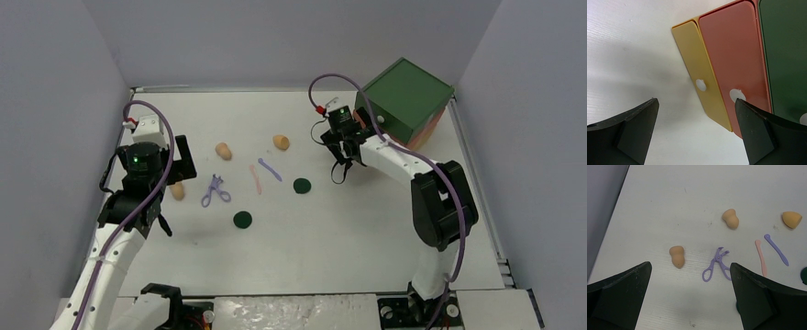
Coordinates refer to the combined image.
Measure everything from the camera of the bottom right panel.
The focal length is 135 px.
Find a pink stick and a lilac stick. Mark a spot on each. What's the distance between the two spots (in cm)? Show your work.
Pink stick: pixel (761, 257), depth ≈ 37.1 cm
Lilac stick: pixel (776, 249), depth ≈ 37.8 cm
Gap in the image plane ≈ 5.2 cm
Depth gap = 37.8 − 37.1 = 0.7 cm
Total distance = √(gap in the image plane² + depth gap²) = √(5.2² + 0.7²) = 5.2 cm
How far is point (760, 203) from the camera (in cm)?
41.3
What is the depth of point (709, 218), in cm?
39.5
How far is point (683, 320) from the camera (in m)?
0.329
